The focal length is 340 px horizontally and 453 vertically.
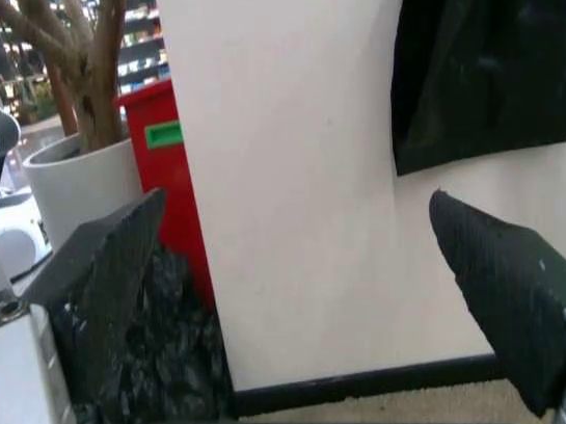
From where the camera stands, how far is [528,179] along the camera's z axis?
0.65 m

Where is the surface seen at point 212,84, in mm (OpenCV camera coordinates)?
(-127, -171, 592)

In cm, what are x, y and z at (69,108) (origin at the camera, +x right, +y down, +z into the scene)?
(-75.1, -27.2, 113.0)

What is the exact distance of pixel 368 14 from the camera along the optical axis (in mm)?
562

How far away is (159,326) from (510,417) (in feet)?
2.41

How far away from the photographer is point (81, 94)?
90.0 cm

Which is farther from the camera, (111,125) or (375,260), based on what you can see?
(111,125)

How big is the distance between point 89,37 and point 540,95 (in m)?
1.05

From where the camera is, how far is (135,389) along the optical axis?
606 mm

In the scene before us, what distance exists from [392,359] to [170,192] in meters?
0.58

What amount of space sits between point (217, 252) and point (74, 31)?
674 millimetres

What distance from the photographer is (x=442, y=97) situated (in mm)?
564

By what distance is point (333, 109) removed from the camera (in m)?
0.61

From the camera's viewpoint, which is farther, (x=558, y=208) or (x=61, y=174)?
(x=61, y=174)

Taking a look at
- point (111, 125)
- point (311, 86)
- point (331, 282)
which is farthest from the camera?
point (111, 125)

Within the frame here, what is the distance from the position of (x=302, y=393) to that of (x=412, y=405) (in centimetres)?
24.4

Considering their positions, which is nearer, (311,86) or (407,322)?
(311,86)

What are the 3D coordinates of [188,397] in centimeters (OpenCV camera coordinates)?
(-19.1, 28.0, 67.5)

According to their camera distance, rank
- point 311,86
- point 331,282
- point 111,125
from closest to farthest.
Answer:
point 311,86
point 331,282
point 111,125

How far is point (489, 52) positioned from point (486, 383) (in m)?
0.54

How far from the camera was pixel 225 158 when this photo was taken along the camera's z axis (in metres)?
0.63

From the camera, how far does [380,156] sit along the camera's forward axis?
0.63m

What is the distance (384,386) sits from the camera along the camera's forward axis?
0.79 metres
